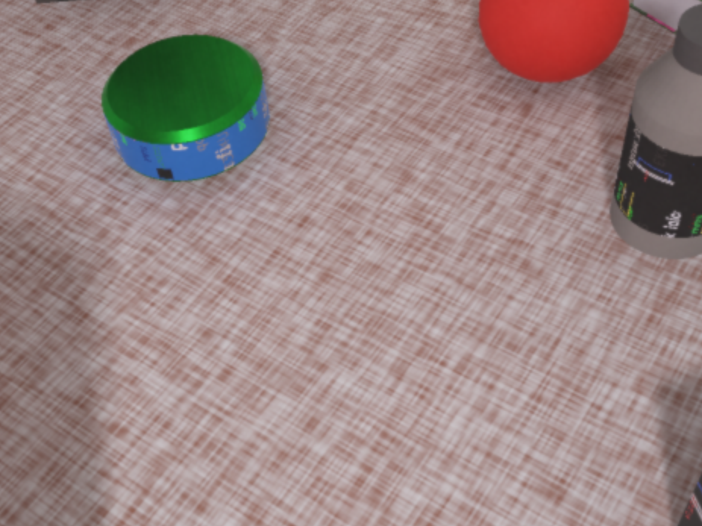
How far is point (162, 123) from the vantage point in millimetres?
473

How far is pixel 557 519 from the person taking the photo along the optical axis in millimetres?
365

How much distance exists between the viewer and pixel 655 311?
0.423 m

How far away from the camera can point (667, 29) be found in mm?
545

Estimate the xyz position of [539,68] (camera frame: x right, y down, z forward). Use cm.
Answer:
(9.6, -9.9, 49.3)

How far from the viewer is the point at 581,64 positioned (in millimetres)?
490

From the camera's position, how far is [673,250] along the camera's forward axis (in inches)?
17.17

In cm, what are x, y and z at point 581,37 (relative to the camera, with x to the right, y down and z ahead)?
(11.4, -11.2, 47.7)

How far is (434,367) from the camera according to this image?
41.2cm

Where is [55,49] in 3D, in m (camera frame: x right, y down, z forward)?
(-0.179, -0.130, 0.576)

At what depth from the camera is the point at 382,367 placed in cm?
41.4

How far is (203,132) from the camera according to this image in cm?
47.0
